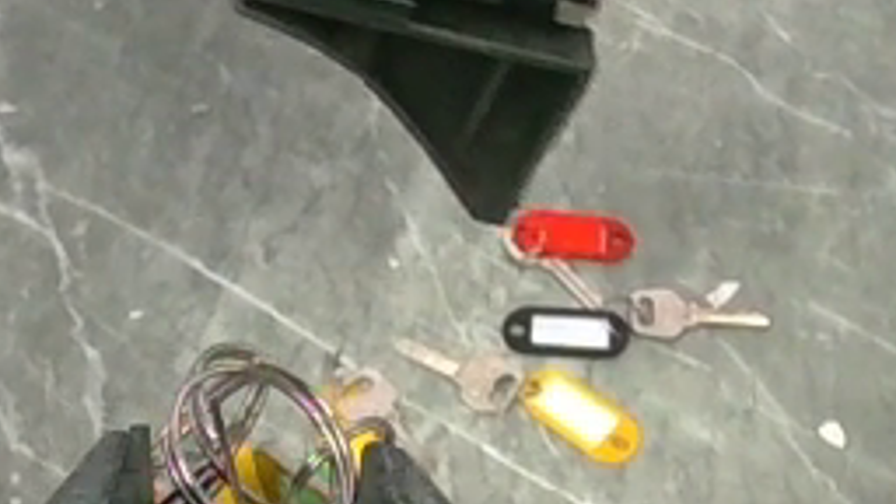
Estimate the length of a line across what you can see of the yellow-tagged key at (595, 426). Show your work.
Real size ~ 4.8 cm
Opposite edges: (527, 379), (633, 453)
Size in pixels = sqrt((633 - 527)**2 + (453 - 379)**2) = 129 px
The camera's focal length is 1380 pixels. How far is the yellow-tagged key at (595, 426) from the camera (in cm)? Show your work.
Distance from the camera = focal length * real size / size in pixels = 1380 * 4.8 / 129 = 51.3 cm
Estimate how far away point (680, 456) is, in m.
0.51
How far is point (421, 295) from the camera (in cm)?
55.9
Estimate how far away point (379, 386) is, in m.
0.54
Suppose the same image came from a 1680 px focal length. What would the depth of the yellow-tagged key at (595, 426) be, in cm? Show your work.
Distance from the camera = focal length * real size / size in pixels = 1680 * 4.8 / 129 = 62.5 cm
